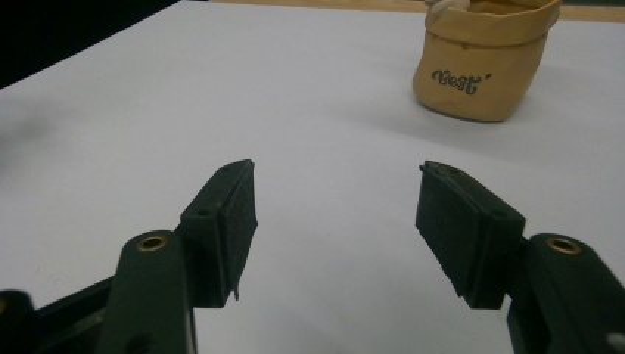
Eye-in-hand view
Query: Please determine how far apart the surface at (357,216) and the surface at (364,322) are. Use inches.
Result: Straight line: 2.5 in.
Query: depth from camera for the surface at (364,322)
Use inches.
Result: Estimated at 6.0 in.
Query: Need depth of the surface at (519,164) from the camera. Use inches.
Result: It's about 8.0 in away.
Query: Given the surface at (357,216) and the surface at (93,288), return the one closer to the camera.
Result: The surface at (93,288), it seems.
Query: In this image, is the surface at (81,269) over 3.5 in away from the camera? Return a boolean.
Result: true
